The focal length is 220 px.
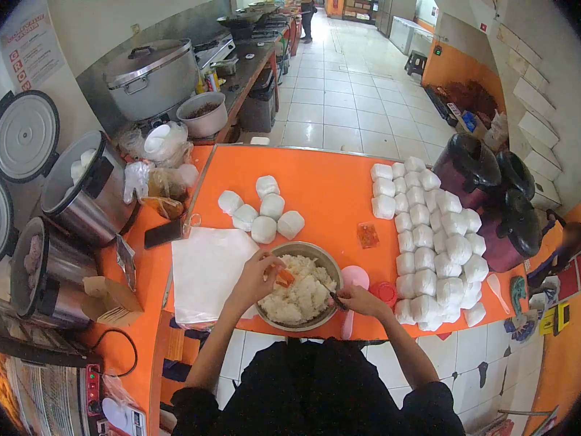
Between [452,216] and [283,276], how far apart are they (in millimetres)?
506

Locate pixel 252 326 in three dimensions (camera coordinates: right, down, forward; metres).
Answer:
(-0.101, 0.291, 0.546)

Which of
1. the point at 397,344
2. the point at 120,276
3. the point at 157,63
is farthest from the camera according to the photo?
the point at 157,63

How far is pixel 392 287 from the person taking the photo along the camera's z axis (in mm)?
579

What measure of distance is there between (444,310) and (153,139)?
3.614 ft

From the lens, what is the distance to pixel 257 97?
5.564ft

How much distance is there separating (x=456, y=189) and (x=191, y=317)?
3.035ft

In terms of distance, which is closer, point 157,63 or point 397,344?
point 397,344

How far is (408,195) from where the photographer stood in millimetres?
691

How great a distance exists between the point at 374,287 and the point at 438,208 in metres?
0.314

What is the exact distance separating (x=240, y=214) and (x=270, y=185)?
136 mm

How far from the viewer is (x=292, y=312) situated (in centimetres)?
50.5

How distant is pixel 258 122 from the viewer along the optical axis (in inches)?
76.12

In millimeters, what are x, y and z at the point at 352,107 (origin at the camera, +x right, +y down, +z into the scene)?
(733, -1288, 2314)

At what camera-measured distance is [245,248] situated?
0.632 m

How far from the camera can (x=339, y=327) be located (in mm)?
534

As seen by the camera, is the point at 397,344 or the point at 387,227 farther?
the point at 387,227

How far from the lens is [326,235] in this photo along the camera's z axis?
70.2 centimetres

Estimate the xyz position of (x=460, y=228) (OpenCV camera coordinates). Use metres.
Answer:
(0.495, 0.030, 0.512)

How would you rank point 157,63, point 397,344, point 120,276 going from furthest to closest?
point 157,63
point 120,276
point 397,344

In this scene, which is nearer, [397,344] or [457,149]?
[397,344]

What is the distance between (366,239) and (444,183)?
361 mm

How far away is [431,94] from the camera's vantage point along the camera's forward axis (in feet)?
8.368
